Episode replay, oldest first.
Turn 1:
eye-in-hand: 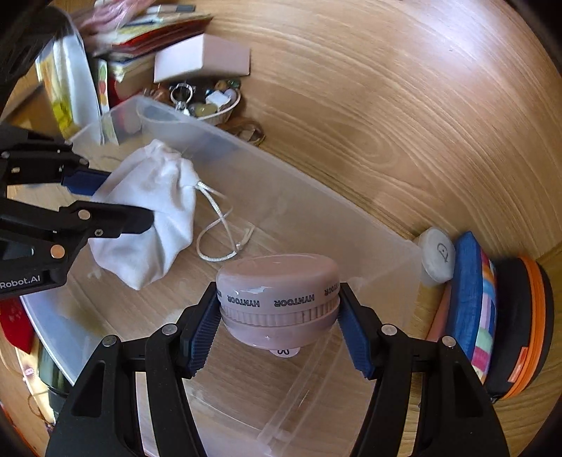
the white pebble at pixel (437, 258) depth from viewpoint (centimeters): 18.5
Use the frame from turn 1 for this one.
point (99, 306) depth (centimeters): 11.7
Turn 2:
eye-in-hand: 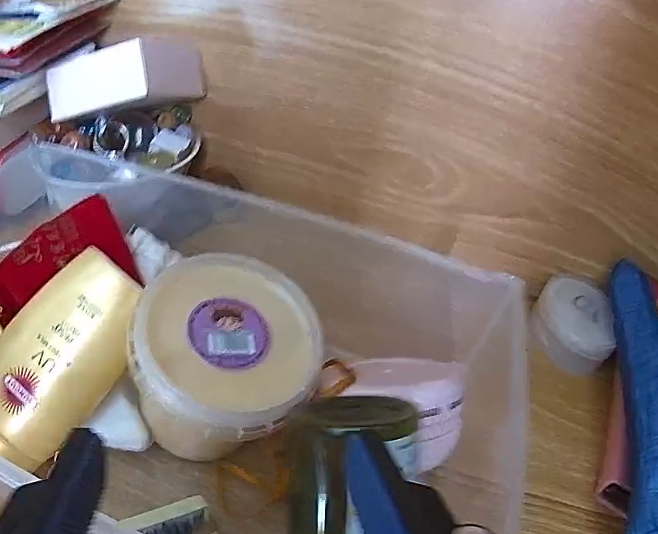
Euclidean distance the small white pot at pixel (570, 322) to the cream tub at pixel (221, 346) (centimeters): 23.0
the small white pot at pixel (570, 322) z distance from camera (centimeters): 29.1
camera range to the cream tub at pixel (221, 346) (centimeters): 16.1
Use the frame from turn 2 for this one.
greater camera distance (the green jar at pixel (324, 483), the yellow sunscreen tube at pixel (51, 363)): yellow sunscreen tube
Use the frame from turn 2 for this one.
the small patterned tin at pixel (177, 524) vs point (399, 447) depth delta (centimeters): 2.2
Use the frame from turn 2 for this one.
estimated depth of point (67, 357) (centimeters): 15.8
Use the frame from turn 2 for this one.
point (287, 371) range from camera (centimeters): 16.3
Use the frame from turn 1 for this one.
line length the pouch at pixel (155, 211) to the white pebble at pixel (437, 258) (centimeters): 25.7
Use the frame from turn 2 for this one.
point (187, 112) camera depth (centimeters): 31.4
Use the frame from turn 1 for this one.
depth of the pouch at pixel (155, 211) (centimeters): 11.2
